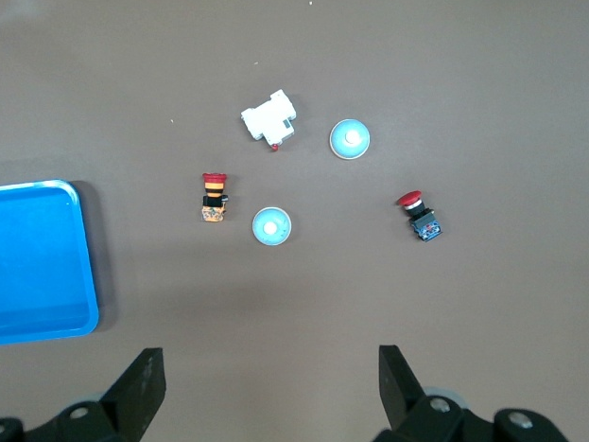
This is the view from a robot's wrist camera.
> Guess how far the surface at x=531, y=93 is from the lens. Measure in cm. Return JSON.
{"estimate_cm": 58.6}
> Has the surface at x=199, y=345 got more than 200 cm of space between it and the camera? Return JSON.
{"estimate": false}
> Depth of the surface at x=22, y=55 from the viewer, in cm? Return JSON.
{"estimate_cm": 59.9}
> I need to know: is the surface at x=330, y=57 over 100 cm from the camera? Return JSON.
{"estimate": false}
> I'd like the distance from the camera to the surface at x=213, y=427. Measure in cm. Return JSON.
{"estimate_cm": 65.8}
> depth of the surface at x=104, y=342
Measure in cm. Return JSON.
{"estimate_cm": 64.6}
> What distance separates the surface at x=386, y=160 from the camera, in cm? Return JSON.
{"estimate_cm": 60.3}
